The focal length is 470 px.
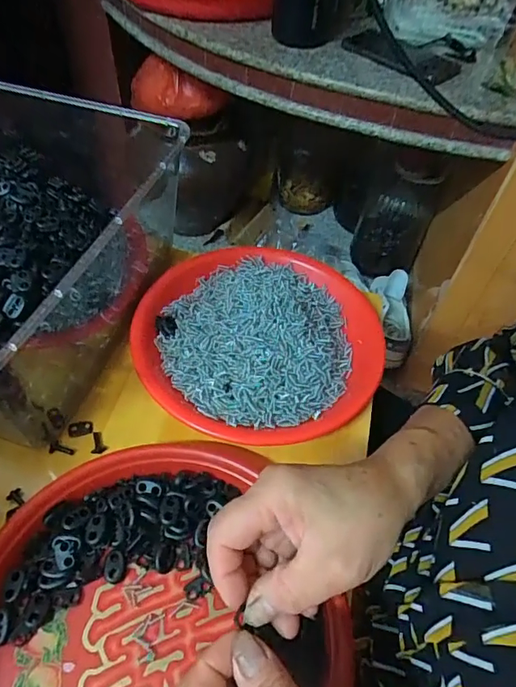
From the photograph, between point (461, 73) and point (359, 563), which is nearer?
point (359, 563)

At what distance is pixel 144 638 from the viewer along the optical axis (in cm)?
29.8

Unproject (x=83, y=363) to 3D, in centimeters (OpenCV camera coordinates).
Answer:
(-14.8, 1.7, 39.7)

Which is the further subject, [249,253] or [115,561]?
[249,253]

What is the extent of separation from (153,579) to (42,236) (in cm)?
31.5

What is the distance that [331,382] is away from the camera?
0.416 meters

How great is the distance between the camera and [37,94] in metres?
0.432

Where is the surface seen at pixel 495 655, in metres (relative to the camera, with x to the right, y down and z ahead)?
(0.100, 0.132, 0.197)

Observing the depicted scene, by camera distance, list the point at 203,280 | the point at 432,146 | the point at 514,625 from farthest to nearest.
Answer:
the point at 432,146 → the point at 203,280 → the point at 514,625

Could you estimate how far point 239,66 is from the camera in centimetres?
68.1

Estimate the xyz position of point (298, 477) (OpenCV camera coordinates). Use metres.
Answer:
(0.021, 0.068, 0.237)

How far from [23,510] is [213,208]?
0.977 meters

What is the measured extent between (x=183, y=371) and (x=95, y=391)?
0.082 metres

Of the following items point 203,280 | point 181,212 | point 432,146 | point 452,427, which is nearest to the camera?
point 452,427

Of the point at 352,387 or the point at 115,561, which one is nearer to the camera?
the point at 115,561

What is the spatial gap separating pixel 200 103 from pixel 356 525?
91.8 cm

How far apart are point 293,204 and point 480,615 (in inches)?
49.28

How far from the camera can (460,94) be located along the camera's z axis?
2.330 ft

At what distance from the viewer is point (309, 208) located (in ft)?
4.473

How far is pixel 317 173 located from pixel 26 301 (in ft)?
3.473

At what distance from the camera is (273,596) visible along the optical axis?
22.9 cm

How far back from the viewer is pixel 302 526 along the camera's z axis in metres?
0.228

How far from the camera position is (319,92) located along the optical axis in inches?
26.07
